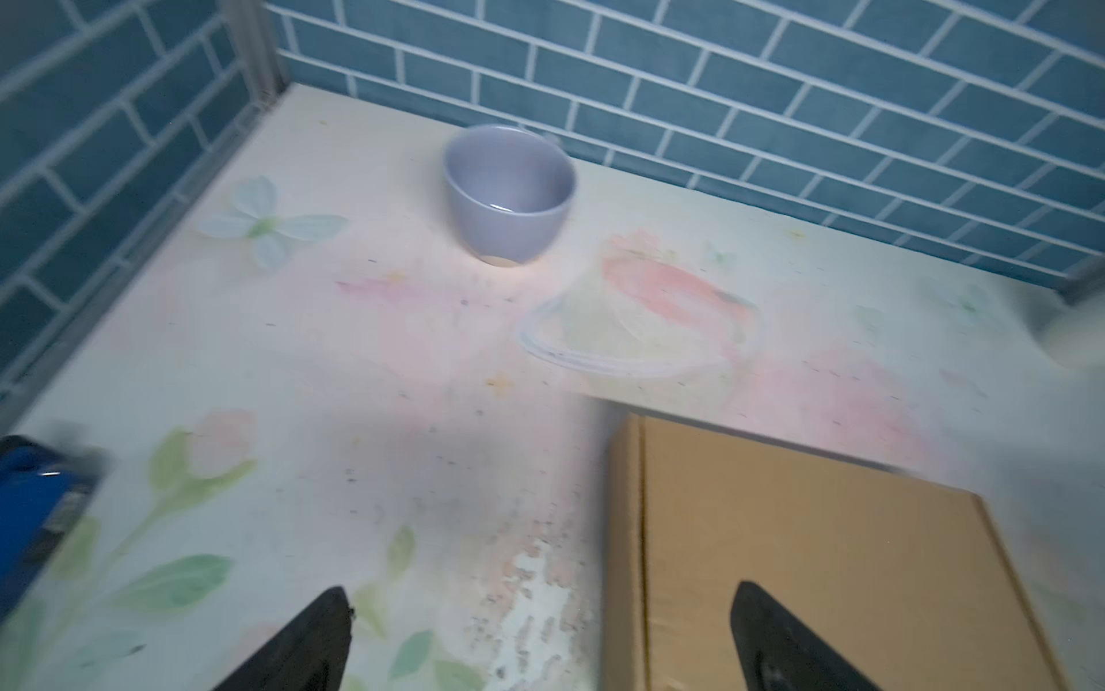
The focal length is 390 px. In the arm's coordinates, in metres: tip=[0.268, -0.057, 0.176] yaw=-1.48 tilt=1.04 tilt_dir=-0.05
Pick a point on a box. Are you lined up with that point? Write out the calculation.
Box: at (872, 550)
Spot straight below the gripper: (475, 612)
Offset right in the image ~ 0.245 m
Offset up in the image ~ 0.030 m
Image right, in the arm's axes = (cos(yaw), sin(yaw)) = (cos(-1.48), sin(-1.48)) = (0.091, -0.996)
Image up, in the arm's axes = (-sin(yaw), cos(yaw)) = (0.996, 0.091)
Move = offset right * image right + offset up * image up = 0.245 * (0.091, -0.996) + 0.030 * (0.996, 0.091) = (0.052, -0.241) m
New position = tip + move = (0.268, -0.057) + (0.052, -0.241) = (0.320, -0.298) m
Length of the move = sqrt(0.052**2 + (-0.241)**2) = 0.247 m
Lined up (within 0.02 m)? 0.247 >= 0.02, so no
